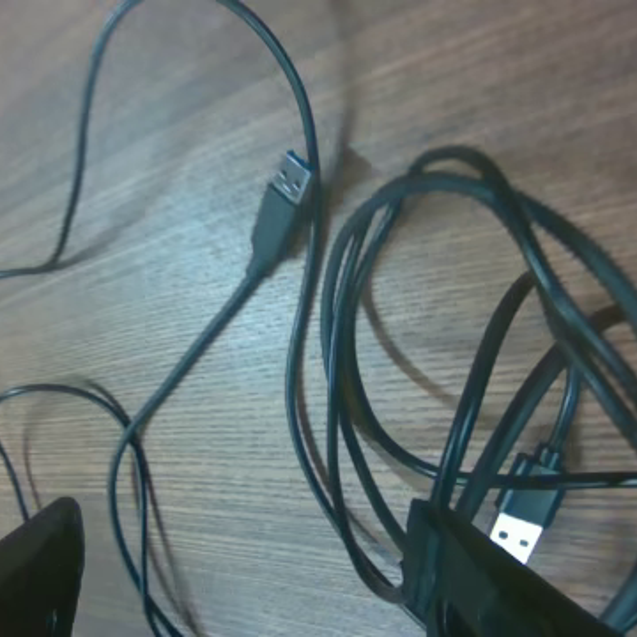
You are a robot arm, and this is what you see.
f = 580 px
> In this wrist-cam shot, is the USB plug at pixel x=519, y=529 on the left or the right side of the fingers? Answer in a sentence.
Measured against the claw, the USB plug at pixel x=519, y=529 lies right.
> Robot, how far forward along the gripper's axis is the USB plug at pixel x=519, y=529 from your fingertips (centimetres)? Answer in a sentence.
Along where the gripper points, the separation between its tips and the USB plug at pixel x=519, y=529 is 4.8 centimetres.
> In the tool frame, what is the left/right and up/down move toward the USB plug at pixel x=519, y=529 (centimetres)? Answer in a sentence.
In the tool frame, pointing the fingers straight at the USB plug at pixel x=519, y=529 calls for a shift of 7.4 centimetres to the right and 4.8 centimetres down.
